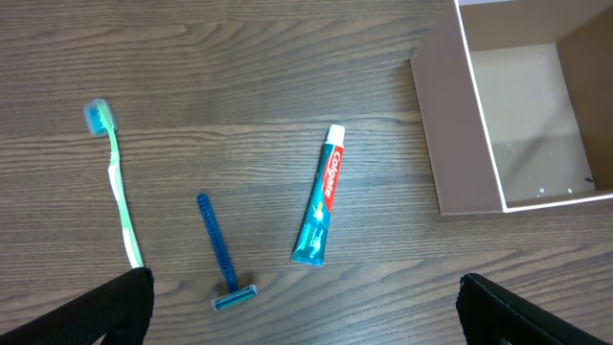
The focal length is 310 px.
(1) Depth of the surface at column 135, row 84 from the viewer? Measure in centimeters. No need to be exact. Answer in a sentence.
Solution: The surface at column 135, row 84 is at a depth of 34 cm.
(2) depth from camera for the surface at column 66, row 245
Measure in centimeters. No need to be exact. Answer in a sentence.
Solution: The camera's distance to the surface at column 66, row 245 comes out to 31 cm.
(3) Between the surface at column 106, row 95 and the surface at column 123, row 89, what's the distance? Measure in centimeters. No need to be exact. Answer in a sentence.
Solution: In the real scene, the surface at column 106, row 95 and the surface at column 123, row 89 are separated by 2 cm, point to point.
(4) How far does the camera sit from the surface at column 123, row 89? Measure in centimeters. No need to be exact. Answer in a sentence.
Solution: From the lens, the surface at column 123, row 89 is about 34 cm away.
(5) Looking at this photo, what's the depth of the surface at column 395, row 189? Measure in centimeters. No need to be exact. Answer in a sentence.
Solution: The camera is separated from the surface at column 395, row 189 by 34 cm.
(6) From the camera, how far is the surface at column 474, row 259? Measure in centimeters. No need to be exact. Answer in a sentence.
Solution: Looking through the camera, the surface at column 474, row 259 is about 33 cm away.
